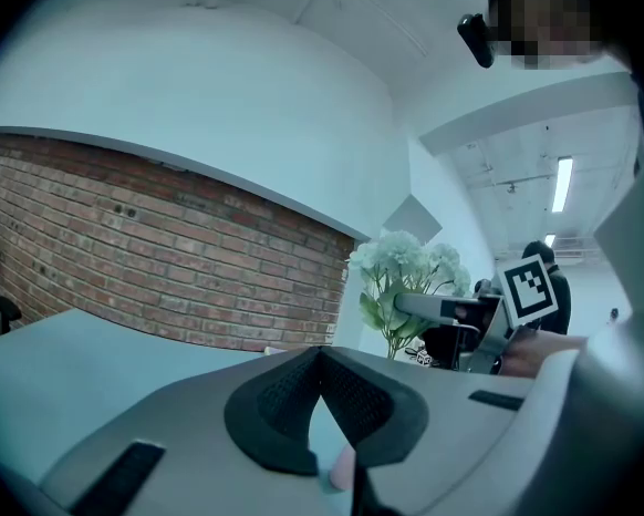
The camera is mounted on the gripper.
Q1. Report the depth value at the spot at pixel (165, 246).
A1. 49.7 cm

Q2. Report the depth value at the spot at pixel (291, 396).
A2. 7.1 cm

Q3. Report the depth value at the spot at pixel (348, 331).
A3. 80.9 cm

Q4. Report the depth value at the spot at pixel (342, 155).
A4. 78.5 cm

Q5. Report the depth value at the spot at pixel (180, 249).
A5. 52.9 cm

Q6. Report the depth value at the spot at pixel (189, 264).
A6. 54.4 cm

